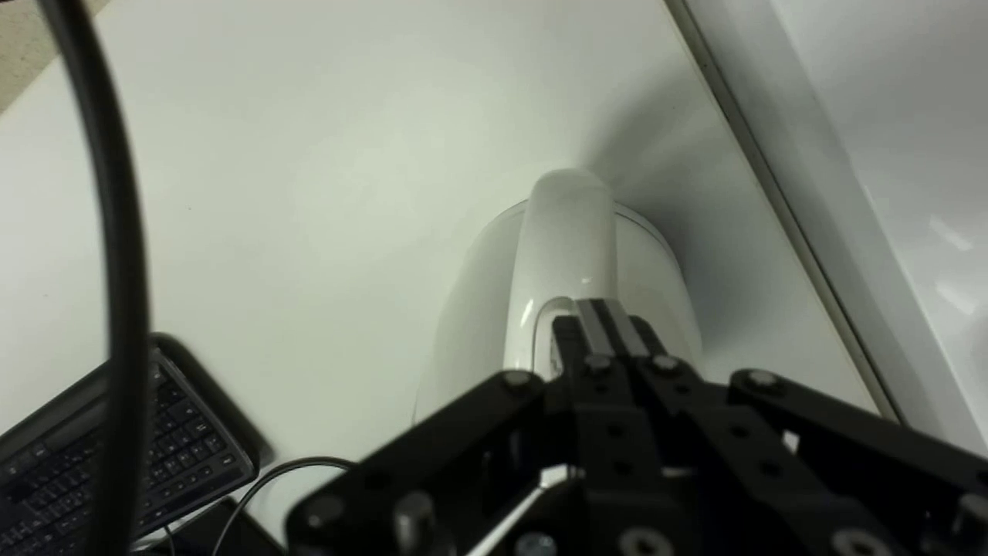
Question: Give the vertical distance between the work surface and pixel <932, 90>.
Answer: It's 5.7 cm up.

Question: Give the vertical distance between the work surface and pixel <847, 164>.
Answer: It's 4.1 cm up.

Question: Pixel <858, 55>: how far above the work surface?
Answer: Its height is 4.8 cm.

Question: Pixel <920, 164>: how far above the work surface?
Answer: Its height is 5.6 cm.

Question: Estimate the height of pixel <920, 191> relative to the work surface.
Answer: Its height is 5.5 cm.

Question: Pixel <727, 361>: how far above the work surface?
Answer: Its height is 0.0 cm.

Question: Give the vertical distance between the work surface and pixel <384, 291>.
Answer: It's 0.0 cm up.

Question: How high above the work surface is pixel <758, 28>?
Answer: It's 2.9 cm up.

